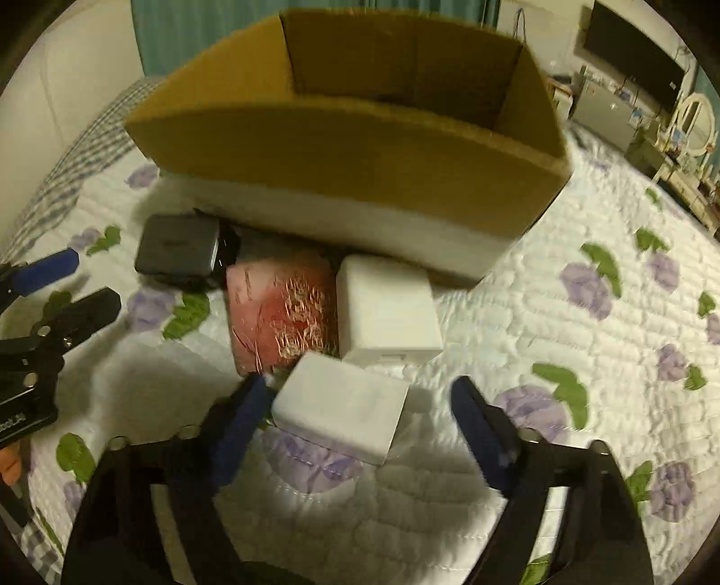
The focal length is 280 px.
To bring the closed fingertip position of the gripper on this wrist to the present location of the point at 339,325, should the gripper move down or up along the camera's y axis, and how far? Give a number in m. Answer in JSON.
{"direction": "up", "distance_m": 0.025}

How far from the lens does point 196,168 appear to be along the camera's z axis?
11.6cm

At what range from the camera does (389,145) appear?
0.258 ft

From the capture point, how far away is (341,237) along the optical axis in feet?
0.462

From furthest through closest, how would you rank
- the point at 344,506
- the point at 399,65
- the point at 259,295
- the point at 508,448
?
the point at 399,65
the point at 259,295
the point at 344,506
the point at 508,448

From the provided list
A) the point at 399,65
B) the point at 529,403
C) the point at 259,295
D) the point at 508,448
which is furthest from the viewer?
the point at 399,65

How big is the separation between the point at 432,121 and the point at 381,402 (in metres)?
0.107

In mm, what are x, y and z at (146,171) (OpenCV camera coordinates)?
(-229, -140, 207)

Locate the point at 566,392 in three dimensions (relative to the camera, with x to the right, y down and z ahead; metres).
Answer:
(0.115, 0.050, 0.117)

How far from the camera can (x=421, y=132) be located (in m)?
0.070

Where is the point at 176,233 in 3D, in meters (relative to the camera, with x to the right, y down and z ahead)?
(-0.116, -0.043, 0.144)

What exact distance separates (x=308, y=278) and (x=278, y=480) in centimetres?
11.0

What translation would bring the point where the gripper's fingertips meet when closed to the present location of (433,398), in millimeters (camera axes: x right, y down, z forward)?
(34, 9, -6)

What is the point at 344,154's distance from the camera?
0.288ft

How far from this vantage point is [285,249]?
0.561 ft

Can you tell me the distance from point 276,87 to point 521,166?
0.248m

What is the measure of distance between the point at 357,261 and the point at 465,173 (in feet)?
0.242

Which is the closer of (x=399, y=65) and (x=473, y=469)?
(x=473, y=469)

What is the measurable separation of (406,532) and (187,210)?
0.837 feet

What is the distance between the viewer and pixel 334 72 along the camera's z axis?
0.658 ft

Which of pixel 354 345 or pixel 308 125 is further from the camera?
pixel 354 345

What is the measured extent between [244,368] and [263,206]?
0.283 feet

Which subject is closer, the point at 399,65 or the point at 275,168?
the point at 275,168

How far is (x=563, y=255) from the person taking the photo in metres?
0.156

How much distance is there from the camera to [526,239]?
0.547 feet

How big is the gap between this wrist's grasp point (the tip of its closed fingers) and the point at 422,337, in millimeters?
35

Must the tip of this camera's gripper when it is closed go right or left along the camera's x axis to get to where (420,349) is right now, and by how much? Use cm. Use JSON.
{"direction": "right", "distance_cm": 2.8}
